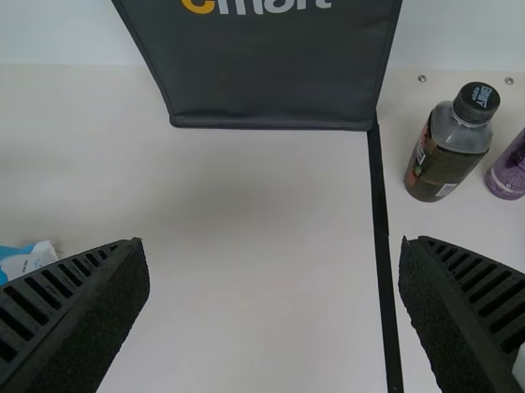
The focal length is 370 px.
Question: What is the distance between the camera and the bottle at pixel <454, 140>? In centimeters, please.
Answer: about 38.3 cm

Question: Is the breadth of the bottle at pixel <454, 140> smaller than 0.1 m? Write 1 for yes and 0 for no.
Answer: 1

